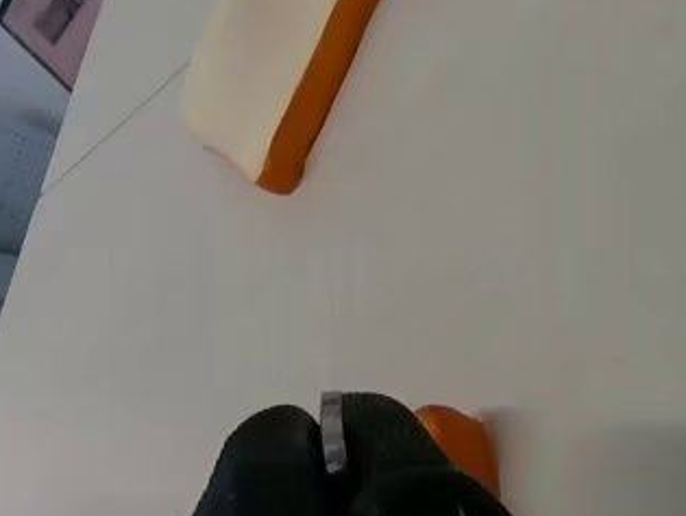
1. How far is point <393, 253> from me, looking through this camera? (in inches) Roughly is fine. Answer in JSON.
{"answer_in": 8}
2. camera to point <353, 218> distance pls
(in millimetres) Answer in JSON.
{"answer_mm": 225}
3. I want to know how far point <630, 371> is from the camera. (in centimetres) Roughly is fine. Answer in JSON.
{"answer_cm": 13}
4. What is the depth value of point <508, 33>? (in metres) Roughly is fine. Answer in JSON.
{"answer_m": 0.20}
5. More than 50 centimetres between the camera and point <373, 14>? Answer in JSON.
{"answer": false}
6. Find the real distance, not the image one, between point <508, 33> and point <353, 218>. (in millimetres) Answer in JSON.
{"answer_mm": 57}
